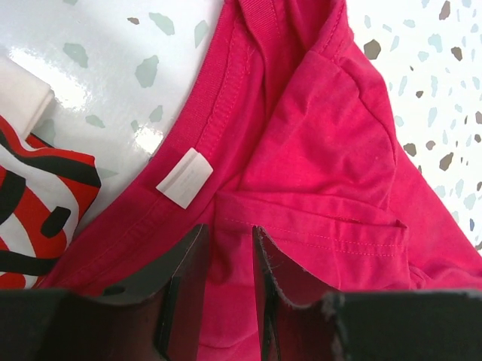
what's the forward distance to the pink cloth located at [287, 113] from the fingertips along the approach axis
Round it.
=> 0.05 m
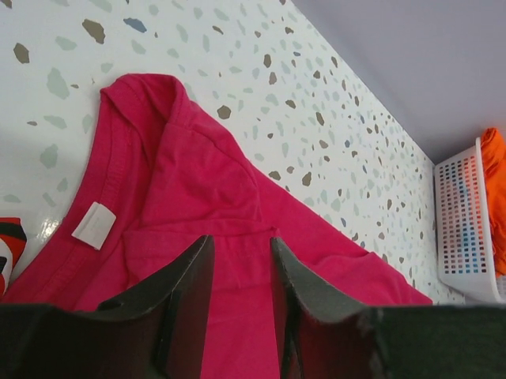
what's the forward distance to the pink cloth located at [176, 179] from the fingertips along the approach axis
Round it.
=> 0.10 m
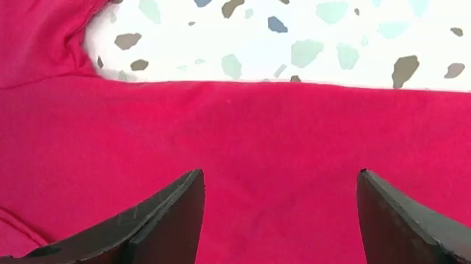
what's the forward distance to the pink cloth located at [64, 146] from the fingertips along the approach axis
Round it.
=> 0.10 m
